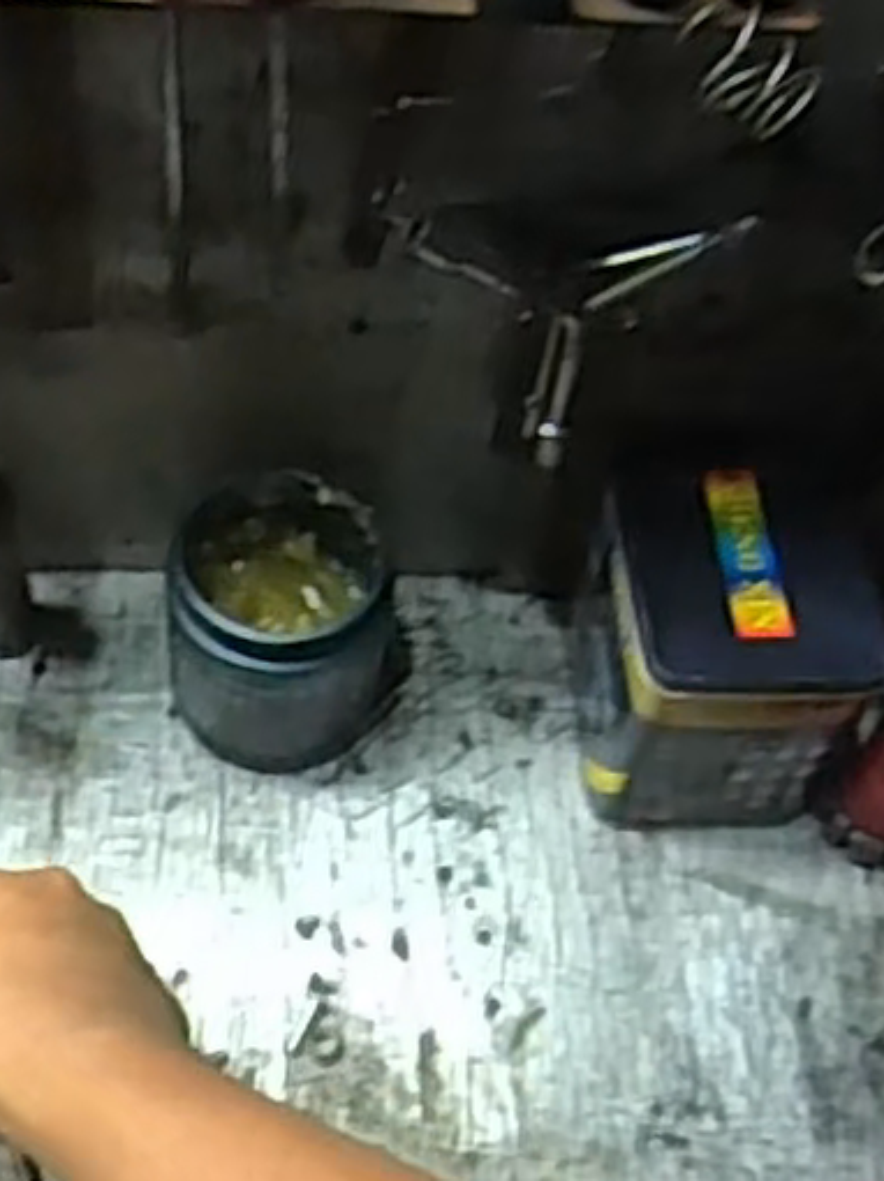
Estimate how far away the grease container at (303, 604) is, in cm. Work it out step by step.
Edge pixels: (287, 469), (287, 774)
Real size ≈ 12.5 cm
Apparent size = 774 − 469 = 305 px
Focal length ≈ 1600 px
Distance from the camera = focal length × real size ÷ apparent size = 1600 × 12.5 ÷ 305 = 65.6 cm
